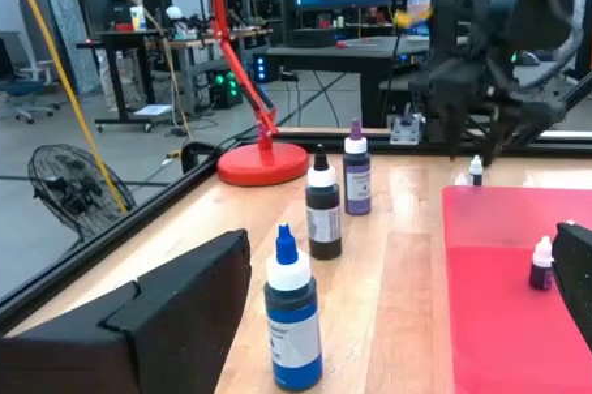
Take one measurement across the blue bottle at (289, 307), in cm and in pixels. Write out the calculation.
Physical span ~ 3.4 cm
Endpoints: (266, 310), (318, 305)
Apparent span = sqrt((318 - 266)**2 + (310 - 305)**2) = 52 px
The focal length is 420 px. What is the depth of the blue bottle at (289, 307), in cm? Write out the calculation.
Distance = focal length * physical span / apparent span = 420 * 3.4 / 52 = 27.5 cm
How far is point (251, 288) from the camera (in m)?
0.404
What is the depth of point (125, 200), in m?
1.615
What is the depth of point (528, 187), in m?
0.616
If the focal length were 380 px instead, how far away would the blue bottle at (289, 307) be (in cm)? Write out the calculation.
Distance = focal length * physical span / apparent span = 380 * 3.4 / 52 = 24.8 cm
